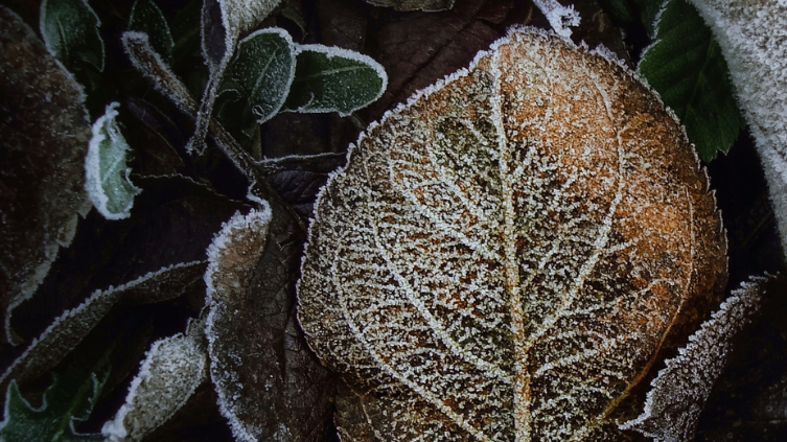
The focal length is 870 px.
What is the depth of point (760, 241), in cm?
13.2
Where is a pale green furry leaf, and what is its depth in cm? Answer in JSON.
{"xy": [109, 168], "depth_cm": 11.3}
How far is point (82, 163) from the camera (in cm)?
11.4
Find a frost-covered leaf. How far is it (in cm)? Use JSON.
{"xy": [268, 347], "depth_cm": 11.8}
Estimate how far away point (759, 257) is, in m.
0.132
